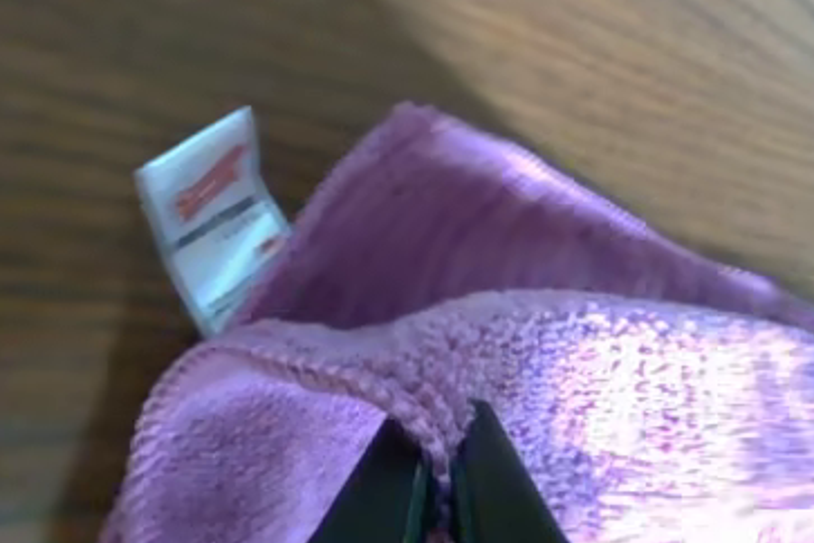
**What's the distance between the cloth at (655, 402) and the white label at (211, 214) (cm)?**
11.7 cm.

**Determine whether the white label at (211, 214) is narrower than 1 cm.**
No.

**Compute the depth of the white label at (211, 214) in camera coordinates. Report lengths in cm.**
13.0 cm.

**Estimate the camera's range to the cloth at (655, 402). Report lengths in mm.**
179 mm.

